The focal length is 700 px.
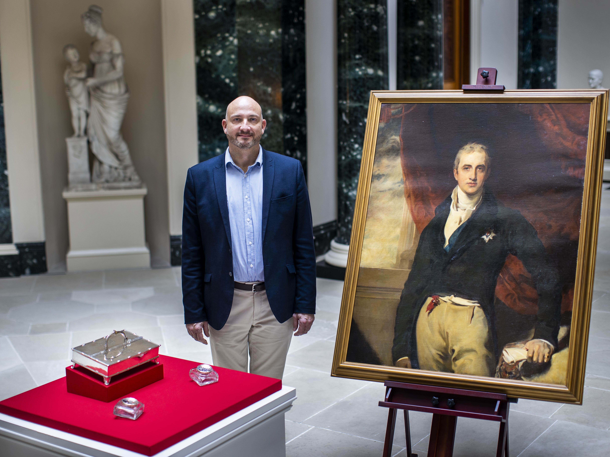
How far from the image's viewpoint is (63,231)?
8.06 m

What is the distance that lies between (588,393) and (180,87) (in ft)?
16.6

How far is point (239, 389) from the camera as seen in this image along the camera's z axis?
237 centimetres

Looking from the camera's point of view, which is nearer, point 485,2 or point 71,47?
point 71,47

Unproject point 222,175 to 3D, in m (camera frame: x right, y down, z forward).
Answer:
(-0.35, -0.23, 3.01)

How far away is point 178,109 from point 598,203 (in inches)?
224

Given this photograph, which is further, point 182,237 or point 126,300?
point 126,300

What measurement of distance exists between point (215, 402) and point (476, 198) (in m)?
1.23

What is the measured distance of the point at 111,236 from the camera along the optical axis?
307 inches

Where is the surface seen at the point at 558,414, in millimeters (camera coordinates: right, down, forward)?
(1476, 1080, 4098)

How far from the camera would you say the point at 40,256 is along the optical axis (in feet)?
24.9

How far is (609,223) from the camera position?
387 inches

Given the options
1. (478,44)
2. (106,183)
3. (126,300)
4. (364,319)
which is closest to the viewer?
(364,319)

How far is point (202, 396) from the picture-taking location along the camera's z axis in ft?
7.56

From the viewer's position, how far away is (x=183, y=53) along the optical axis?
24.3ft

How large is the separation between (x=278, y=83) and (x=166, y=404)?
556 centimetres

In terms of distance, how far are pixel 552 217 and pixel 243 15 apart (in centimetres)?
532

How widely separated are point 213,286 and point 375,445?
1.39 m

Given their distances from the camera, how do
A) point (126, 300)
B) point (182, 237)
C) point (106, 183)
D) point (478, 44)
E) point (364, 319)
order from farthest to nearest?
point (478, 44), point (106, 183), point (126, 300), point (182, 237), point (364, 319)

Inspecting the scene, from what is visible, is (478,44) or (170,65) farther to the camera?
(478,44)

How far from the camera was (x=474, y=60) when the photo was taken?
32.0 ft

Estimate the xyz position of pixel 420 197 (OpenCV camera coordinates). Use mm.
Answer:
(456, -124, 2772)

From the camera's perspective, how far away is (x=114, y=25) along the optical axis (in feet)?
26.0
